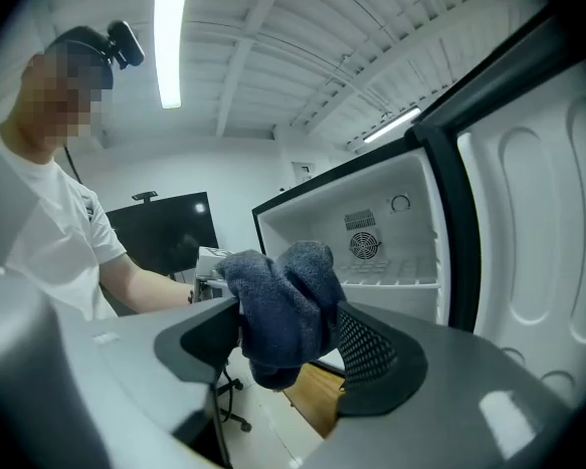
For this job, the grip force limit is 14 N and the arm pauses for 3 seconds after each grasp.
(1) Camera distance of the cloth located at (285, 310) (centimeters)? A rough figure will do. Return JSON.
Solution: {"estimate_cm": 8}
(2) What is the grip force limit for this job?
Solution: 14 N
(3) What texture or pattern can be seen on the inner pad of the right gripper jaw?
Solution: The inner pad has a fine grid of small raised bumps or holes.
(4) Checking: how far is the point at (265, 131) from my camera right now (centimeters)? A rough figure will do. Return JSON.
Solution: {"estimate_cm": 228}
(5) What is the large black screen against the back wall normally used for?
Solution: Showing pictures or video
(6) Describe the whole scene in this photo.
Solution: A gripper holds a bunched-up, dark blue-grey cloth in front of an open fridge or freezer with a white interior. On the left, a person in a white T-shirt stands with a device strapped to their head. Behind them is a white room with a large black screen and bright strip lights on the ceiling.
